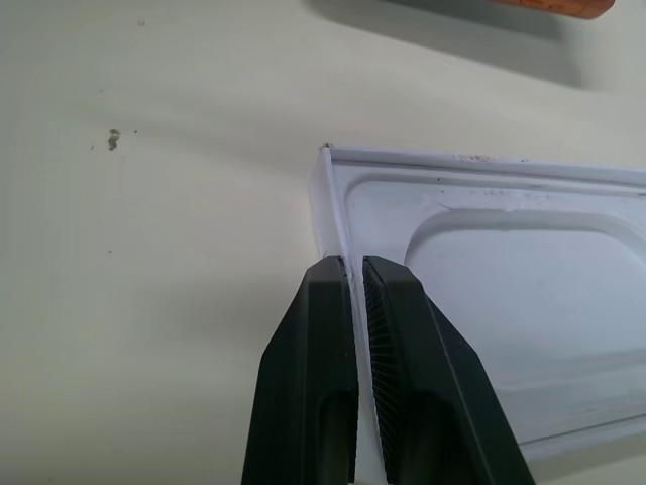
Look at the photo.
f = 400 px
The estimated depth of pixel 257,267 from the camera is 0.11 m.
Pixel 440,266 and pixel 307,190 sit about 0.05 m from each other.
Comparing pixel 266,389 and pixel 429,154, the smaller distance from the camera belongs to pixel 266,389.
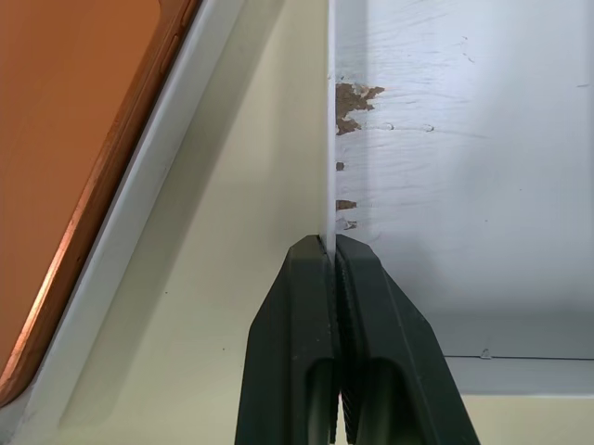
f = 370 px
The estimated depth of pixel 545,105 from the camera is 0.11 m.
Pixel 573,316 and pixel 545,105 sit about 0.07 m from each other.
